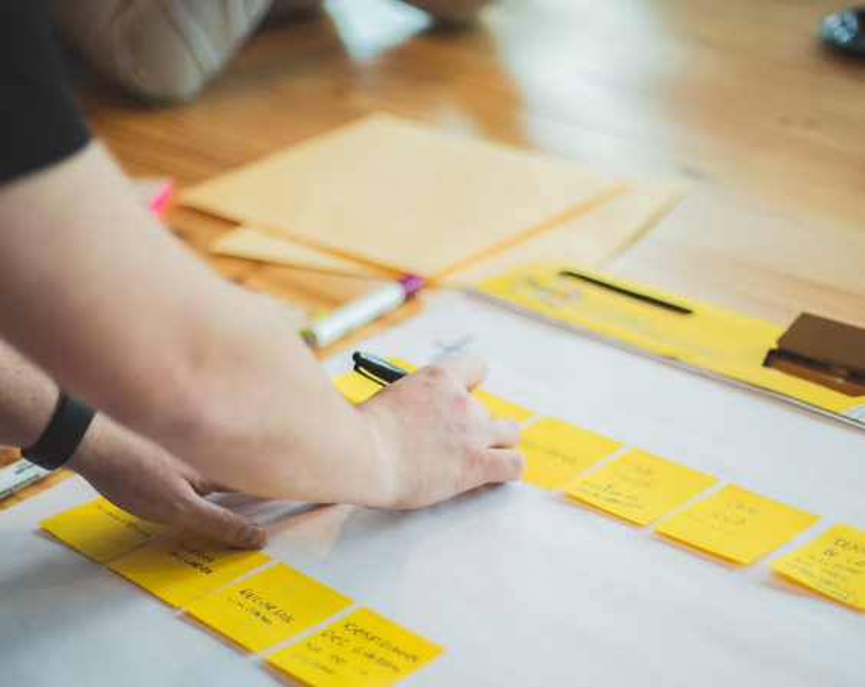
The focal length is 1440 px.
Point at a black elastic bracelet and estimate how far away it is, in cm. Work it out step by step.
Location: (60, 434)
Endpoints: (39, 465), (83, 404)
Span in pixels = sqrt((83 - 39)^2 + (465 - 404)^2) = 75 px
Actual span ≈ 5.1 cm
Depth = focal length * actual span / span in pixels = 1440 * 5.1 / 75 = 97.9 cm
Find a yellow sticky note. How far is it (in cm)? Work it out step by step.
Location: (269, 606)
Endpoints: (189, 612), (351, 600)
Span in pixels = sqrt((351 - 189)^2 + (612 - 600)^2) = 162 px
Actual span ≈ 10.2 cm
Depth = focal length * actual span / span in pixels = 1440 * 10.2 / 162 = 90.7 cm
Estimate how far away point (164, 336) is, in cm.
72.4
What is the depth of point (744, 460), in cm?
100.4
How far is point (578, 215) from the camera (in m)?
1.372
